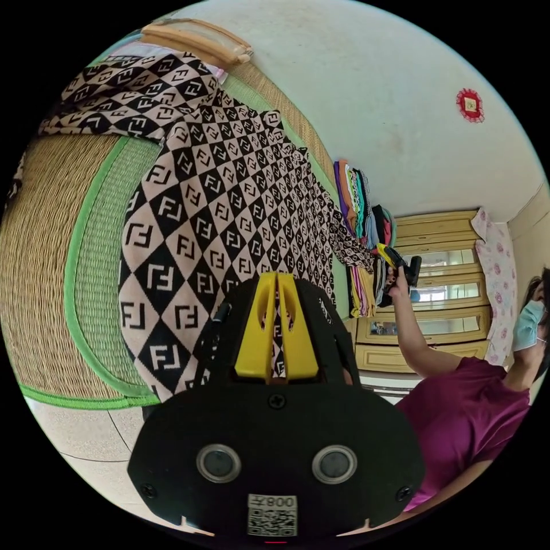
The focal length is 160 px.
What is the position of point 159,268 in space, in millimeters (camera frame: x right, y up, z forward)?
(-117, 11, 139)

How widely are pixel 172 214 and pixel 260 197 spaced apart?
0.206m

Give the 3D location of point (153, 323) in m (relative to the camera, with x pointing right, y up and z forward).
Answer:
(-0.117, -0.042, 0.126)

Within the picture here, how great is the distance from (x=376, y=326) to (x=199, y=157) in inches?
85.61

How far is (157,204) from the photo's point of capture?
13.6cm

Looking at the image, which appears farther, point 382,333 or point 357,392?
point 382,333

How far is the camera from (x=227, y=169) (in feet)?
0.789

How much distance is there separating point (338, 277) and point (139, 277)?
2.499 feet

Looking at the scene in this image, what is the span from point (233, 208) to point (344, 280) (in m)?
0.744

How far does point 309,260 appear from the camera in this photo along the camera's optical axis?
0.482 meters

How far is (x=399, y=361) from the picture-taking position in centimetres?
147.1

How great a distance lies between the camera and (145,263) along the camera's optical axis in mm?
127

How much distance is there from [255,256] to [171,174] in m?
0.193

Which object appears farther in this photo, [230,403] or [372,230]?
[372,230]

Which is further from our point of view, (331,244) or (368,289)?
(368,289)

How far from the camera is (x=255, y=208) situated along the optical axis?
302 millimetres

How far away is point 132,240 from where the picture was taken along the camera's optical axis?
11.6cm

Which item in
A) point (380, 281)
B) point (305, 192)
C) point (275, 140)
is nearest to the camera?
point (275, 140)

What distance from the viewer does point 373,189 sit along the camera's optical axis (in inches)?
47.98

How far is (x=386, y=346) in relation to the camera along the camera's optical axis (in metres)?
1.593

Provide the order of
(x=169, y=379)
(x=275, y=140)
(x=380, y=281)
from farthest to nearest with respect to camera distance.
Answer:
(x=380, y=281), (x=275, y=140), (x=169, y=379)

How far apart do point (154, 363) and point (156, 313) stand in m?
0.049

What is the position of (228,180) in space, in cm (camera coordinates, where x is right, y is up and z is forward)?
(-8.2, 17.2, 24.4)
